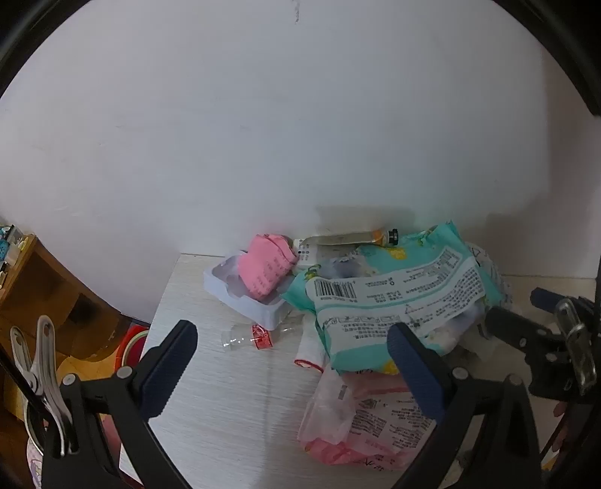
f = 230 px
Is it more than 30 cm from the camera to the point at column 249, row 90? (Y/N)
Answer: N.
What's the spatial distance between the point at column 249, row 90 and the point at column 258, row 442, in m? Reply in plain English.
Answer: The vector from the point at column 249, row 90 to the point at column 258, row 442 has a length of 0.344 m.
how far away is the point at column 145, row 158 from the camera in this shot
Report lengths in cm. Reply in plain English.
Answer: In camera coordinates, the point at column 145, row 158 has a depth of 23.5 cm.
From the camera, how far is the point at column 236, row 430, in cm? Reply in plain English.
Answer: The point at column 236, row 430 appears at a camera distance of 18.1 cm.
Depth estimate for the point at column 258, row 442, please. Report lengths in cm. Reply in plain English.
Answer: The distance from the camera to the point at column 258, row 442 is 17.4 cm.
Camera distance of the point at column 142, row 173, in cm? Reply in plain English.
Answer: Along the camera's viewing axis, the point at column 142, row 173 is 25.5 cm out.
